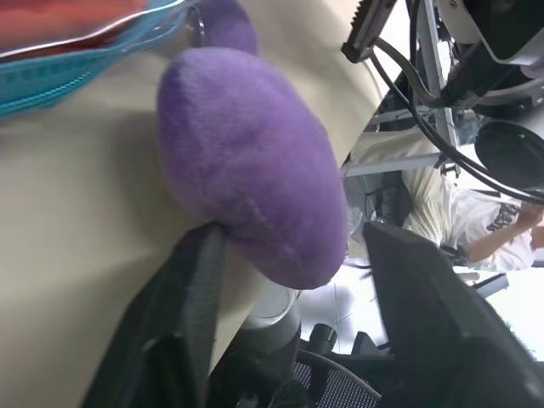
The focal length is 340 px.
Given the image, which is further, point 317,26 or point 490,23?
point 317,26

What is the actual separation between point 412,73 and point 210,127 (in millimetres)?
165

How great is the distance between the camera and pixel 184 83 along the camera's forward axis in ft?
0.280

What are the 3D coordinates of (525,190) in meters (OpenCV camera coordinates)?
(0.221, -0.013, 0.290)

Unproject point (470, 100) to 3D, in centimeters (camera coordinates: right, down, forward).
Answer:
(9.8, -5.2, 16.4)

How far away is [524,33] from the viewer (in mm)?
125

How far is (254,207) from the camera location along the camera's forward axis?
0.089 meters

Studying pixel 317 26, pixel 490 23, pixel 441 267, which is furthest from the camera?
pixel 317 26

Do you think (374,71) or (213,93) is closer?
(213,93)

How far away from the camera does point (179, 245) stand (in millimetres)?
77

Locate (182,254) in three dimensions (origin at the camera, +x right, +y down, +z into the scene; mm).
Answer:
(-20, 11, 75)

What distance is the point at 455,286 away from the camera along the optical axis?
0.067m

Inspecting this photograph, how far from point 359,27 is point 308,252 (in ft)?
0.438

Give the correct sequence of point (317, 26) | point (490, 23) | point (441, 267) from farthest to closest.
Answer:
point (317, 26)
point (490, 23)
point (441, 267)

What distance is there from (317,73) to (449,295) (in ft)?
0.785

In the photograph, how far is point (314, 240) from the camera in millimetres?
97

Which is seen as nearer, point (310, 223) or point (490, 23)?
point (310, 223)

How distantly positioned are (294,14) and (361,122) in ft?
0.370

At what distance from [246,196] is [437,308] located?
0.050 m

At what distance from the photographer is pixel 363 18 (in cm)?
16.8

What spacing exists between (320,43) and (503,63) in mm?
169

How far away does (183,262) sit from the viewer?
7.3 cm

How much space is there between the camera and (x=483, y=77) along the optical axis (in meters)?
0.151
